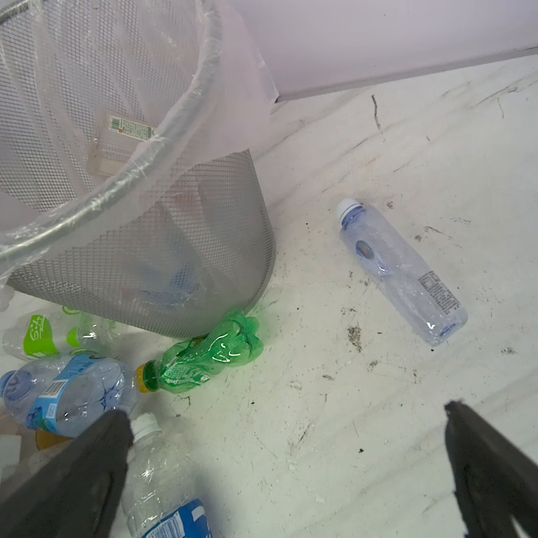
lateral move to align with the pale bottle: right by 13.2 centimeters
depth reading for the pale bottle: 35.8 centimeters
